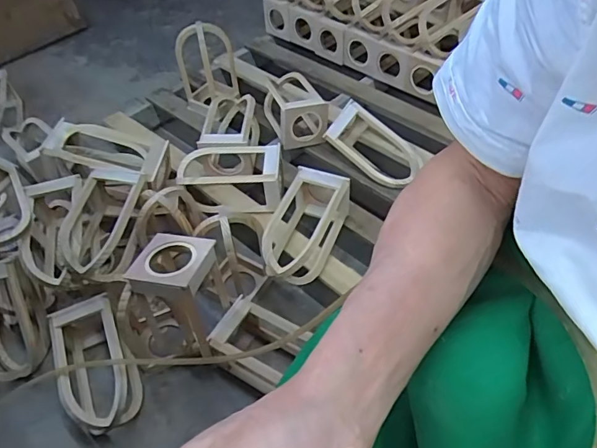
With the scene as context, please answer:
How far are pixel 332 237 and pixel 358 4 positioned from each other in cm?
75.2

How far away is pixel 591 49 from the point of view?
185 mm

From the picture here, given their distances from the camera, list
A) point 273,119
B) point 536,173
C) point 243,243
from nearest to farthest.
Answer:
point 536,173 → point 243,243 → point 273,119

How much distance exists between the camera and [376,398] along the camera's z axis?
0.222 m

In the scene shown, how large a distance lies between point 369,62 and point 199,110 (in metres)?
0.550

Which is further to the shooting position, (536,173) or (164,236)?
(164,236)

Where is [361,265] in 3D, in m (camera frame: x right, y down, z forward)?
(0.158, 0.103, 1.135)

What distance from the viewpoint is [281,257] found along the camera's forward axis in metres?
1.030

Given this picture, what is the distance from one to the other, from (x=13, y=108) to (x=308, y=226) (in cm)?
142.4

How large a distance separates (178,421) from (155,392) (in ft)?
0.297

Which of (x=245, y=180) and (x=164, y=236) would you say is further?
(x=245, y=180)

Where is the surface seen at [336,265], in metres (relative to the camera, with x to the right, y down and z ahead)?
(0.084, 0.092, 1.003)

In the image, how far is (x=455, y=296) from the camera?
277 millimetres

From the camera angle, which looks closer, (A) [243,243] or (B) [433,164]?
(B) [433,164]

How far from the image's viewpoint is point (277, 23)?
1.582 meters

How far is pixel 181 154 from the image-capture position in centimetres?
135.7

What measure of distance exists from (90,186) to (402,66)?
938 mm

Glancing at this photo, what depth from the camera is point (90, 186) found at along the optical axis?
1021 mm

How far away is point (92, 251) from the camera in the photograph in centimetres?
110.1

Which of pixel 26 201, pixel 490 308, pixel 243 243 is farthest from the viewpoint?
pixel 243 243

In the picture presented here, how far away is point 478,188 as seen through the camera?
0.307 m

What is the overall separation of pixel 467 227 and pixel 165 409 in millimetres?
826

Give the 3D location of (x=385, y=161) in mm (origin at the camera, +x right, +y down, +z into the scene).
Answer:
(240, -172, 1245)
